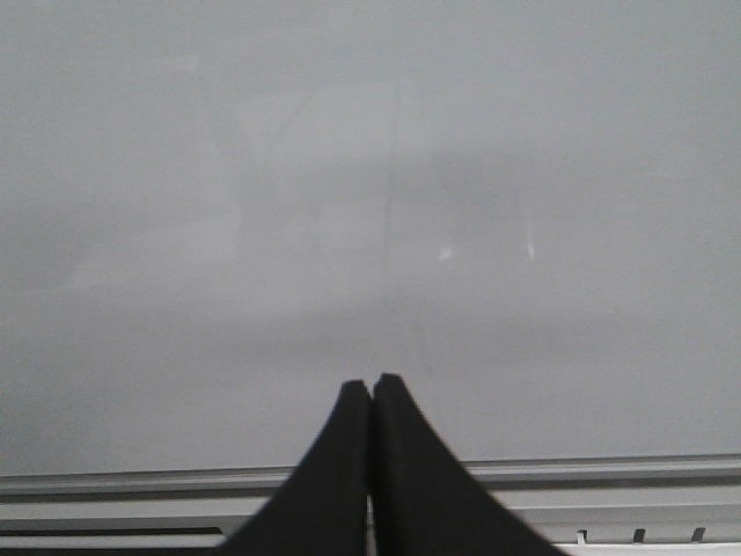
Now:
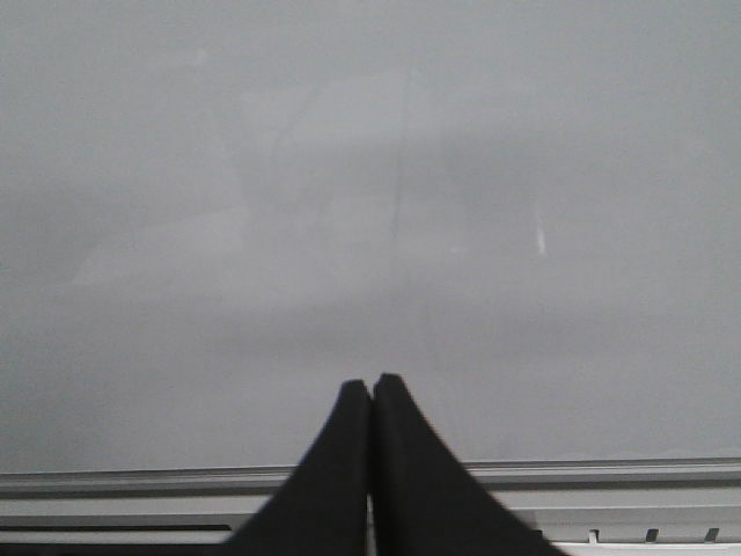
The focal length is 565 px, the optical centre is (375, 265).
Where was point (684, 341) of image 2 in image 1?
[671, 344]
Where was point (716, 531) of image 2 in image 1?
[702, 530]
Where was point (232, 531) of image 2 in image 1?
[225, 535]
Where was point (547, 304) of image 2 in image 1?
[536, 308]
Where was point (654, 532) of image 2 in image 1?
[642, 532]
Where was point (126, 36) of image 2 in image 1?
[120, 44]
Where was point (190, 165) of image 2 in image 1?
[183, 171]
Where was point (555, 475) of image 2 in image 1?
[545, 476]
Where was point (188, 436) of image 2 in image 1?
[181, 438]
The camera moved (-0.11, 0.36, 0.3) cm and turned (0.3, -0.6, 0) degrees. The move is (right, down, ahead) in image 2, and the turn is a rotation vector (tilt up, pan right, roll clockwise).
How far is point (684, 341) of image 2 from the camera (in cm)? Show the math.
In image 1: (671, 344)
Lens distortion: small
Corrected for the turn = (671, 344) rotated by (-0.3, 0.6, 0) degrees = (679, 347)
Parallax in y = 347 − 341 = 6 px, too small to triangulate
Depth ≈ 28.0 cm
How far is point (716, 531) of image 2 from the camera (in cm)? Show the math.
In image 1: (702, 530)
Lens distortion: small
Corrected for the turn = (702, 530) rotated by (-0.3, 0.6, 0) degrees = (711, 535)
Parallax in x = 711 − 716 = -5 px, too small to triangulate
Depth ≈ 40.4 cm
